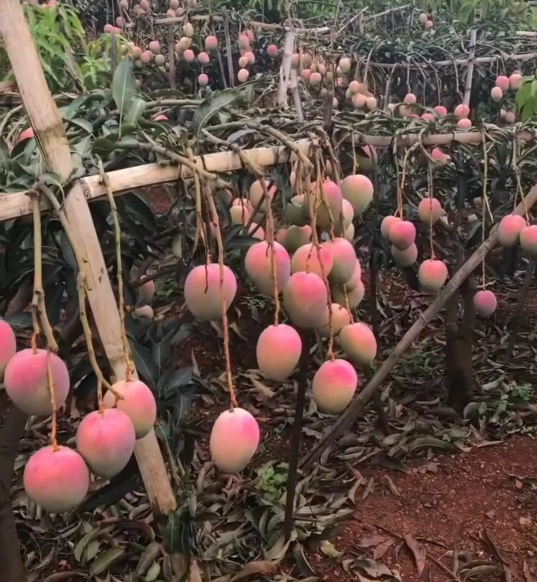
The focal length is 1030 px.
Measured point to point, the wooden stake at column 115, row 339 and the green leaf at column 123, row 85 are 0.50 meters apart.
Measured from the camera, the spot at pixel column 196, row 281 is 1.78 meters away.
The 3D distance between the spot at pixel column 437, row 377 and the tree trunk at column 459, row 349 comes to 0.29 meters.
